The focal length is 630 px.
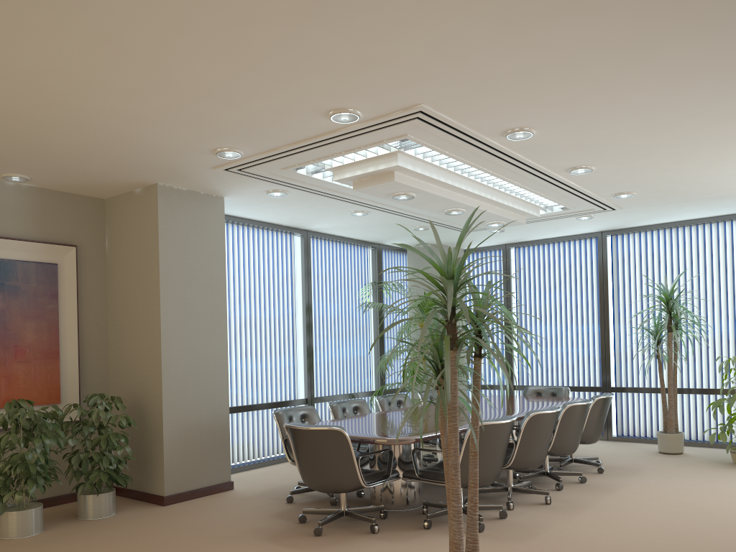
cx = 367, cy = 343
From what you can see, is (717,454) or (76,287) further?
(717,454)

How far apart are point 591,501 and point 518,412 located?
1074mm

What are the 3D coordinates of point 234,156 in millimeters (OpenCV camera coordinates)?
(-1079, -1514, 5130)

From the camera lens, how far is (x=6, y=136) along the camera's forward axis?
15.1 ft

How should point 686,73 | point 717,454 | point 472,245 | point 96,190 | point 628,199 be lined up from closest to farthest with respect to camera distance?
point 686,73 → point 96,190 → point 628,199 → point 717,454 → point 472,245

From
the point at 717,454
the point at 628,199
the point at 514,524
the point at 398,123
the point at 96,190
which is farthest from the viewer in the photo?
the point at 717,454

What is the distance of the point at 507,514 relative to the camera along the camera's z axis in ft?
17.5

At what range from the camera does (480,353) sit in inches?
119

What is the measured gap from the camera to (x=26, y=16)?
2995mm

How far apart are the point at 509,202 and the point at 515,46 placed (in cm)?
357

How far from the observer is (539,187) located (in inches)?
258

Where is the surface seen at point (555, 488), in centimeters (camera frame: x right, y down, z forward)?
(183, 141, 617)

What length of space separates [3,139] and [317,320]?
474cm

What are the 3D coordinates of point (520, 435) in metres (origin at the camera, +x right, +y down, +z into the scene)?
(1.31, 0.79, 5.43)

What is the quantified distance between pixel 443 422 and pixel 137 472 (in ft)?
14.0

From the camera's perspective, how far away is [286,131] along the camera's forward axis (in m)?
4.67

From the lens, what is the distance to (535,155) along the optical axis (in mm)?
5421

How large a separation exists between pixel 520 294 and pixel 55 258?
6.79 m

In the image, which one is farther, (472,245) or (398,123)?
(472,245)

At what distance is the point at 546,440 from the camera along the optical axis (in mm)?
5610

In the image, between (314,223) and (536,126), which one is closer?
(536,126)

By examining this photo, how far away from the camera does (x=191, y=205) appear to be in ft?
20.6

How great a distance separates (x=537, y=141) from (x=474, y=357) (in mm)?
2772
